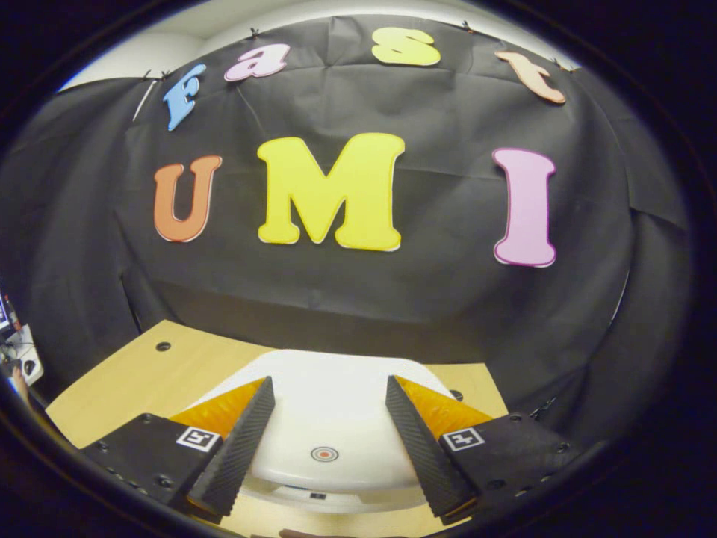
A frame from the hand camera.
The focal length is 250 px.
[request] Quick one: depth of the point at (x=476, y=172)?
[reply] 0.446 m.
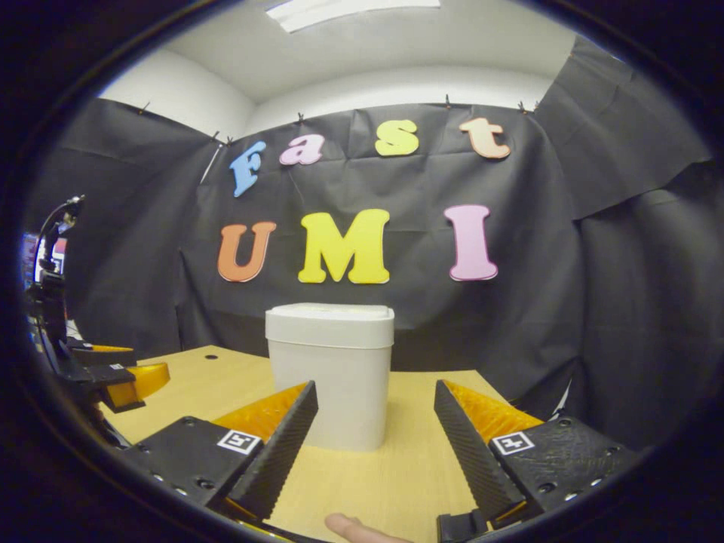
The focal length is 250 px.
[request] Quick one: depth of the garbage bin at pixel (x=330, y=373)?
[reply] 0.324 m.
